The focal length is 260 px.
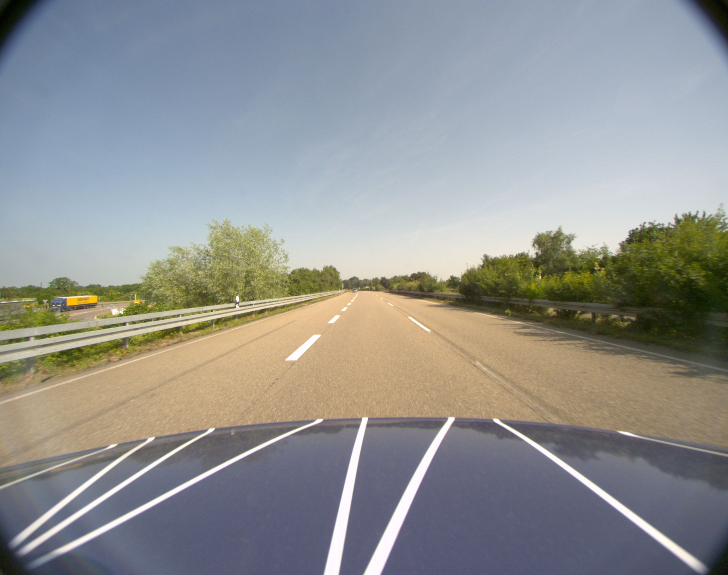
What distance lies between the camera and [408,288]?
41.1 meters

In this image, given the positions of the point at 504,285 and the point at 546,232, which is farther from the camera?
the point at 546,232

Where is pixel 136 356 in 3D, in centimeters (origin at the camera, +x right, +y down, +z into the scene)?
(-635, 183, 708)

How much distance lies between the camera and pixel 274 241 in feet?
70.5

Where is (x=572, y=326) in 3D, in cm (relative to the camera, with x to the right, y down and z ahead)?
(732, 126, 904)

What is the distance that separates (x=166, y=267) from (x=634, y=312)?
23871 mm

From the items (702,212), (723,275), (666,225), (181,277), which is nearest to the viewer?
(723,275)

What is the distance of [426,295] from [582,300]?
22171 mm

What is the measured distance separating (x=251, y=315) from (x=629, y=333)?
1612cm

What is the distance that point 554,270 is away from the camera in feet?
134

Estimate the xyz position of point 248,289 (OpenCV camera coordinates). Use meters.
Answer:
(-8.24, -0.04, 18.03)

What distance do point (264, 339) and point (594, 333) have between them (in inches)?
404

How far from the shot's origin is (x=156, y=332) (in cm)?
777

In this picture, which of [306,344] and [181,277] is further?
[181,277]

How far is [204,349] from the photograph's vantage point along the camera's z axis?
300 inches

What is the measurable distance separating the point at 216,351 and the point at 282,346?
1794 mm

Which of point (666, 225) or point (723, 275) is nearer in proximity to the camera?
point (723, 275)

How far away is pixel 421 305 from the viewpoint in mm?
20607

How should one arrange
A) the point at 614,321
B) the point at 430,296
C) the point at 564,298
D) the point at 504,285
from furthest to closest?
the point at 430,296 > the point at 504,285 > the point at 564,298 > the point at 614,321

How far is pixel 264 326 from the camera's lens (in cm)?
1172

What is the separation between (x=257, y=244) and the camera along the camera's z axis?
1951 centimetres

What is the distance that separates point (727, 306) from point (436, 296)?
878 inches

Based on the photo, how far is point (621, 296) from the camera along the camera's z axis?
6769 millimetres
